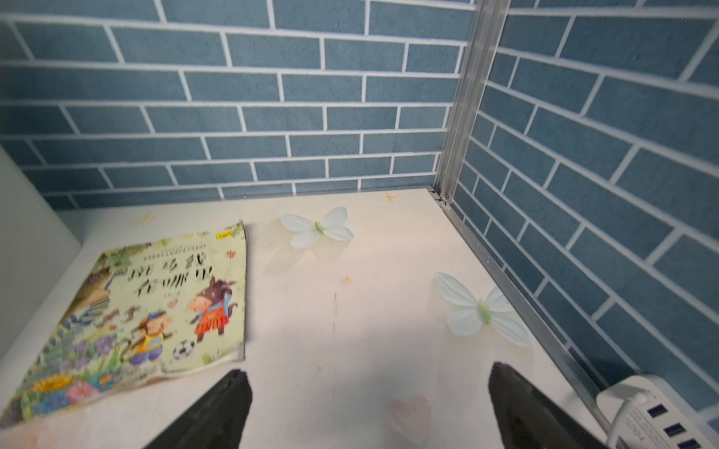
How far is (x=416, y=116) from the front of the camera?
428mm

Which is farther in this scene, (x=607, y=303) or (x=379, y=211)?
(x=379, y=211)

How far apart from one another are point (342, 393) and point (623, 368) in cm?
27.8

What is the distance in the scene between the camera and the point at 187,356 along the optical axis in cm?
22.6

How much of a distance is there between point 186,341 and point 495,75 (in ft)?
1.639

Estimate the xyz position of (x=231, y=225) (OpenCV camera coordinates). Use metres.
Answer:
(-0.195, -0.011, 0.374)

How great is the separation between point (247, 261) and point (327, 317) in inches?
5.10

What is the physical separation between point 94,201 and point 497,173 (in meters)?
0.647

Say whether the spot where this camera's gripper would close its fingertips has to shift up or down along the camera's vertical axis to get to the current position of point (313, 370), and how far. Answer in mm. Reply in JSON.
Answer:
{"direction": "down", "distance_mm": 65}

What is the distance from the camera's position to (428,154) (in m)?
0.472

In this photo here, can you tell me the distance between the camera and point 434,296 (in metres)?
0.304

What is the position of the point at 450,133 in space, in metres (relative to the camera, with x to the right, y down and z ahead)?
(0.157, -0.166, 0.453)

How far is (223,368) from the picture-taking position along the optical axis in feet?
0.730

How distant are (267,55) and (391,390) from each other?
1.329 ft

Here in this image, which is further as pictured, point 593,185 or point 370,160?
point 370,160

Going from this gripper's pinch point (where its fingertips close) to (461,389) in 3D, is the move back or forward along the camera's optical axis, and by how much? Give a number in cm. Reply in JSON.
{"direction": "forward", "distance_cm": 13.1}

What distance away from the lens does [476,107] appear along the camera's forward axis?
416mm

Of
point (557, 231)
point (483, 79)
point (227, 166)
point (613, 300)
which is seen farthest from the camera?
point (227, 166)

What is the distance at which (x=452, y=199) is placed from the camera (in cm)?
50.5

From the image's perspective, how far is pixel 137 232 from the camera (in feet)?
1.152

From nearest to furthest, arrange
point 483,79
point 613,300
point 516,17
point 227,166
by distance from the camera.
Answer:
point 613,300, point 516,17, point 483,79, point 227,166

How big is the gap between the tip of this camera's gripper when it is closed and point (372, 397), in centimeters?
14.6

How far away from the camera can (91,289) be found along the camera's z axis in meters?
0.271

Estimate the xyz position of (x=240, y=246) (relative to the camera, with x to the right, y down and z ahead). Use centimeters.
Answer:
(-16.1, 1.6, 33.2)

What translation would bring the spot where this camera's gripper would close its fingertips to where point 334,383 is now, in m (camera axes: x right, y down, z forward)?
(-0.026, 0.073, 0.127)

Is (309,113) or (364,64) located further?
(309,113)

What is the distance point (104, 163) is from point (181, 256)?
222mm
